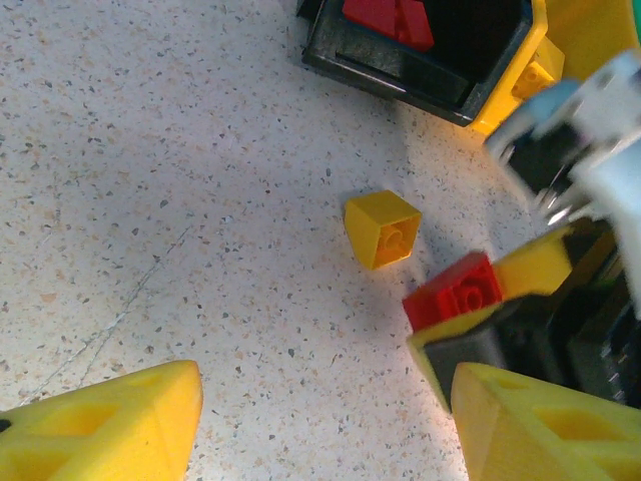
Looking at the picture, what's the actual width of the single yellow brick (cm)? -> 4.2 cm
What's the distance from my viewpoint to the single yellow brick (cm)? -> 21.1 cm
